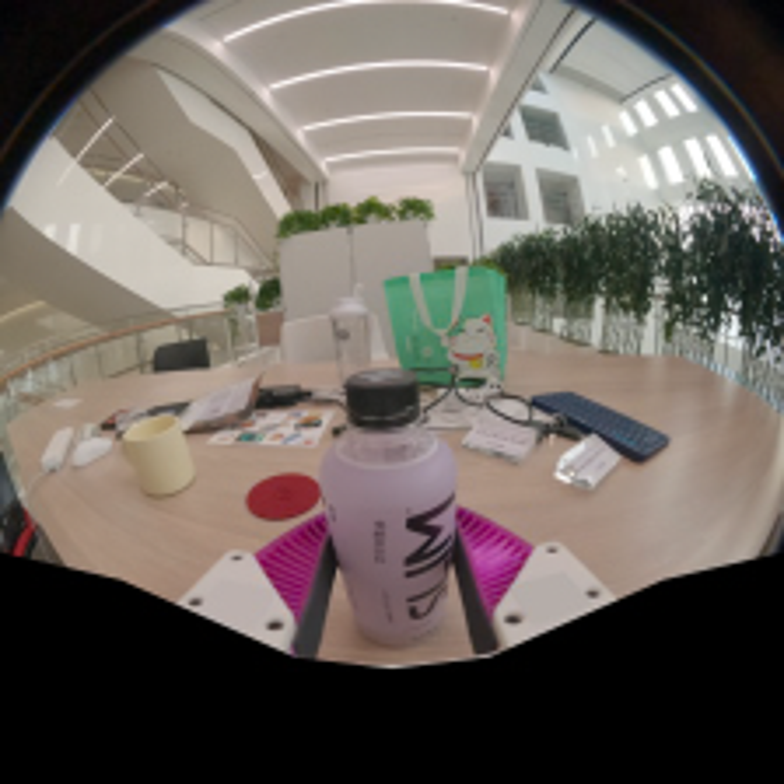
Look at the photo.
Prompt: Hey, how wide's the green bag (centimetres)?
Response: approx. 25.6 cm

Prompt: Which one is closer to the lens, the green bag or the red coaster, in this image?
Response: the red coaster

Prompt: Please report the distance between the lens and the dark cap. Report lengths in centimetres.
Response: approx. 9.6 cm

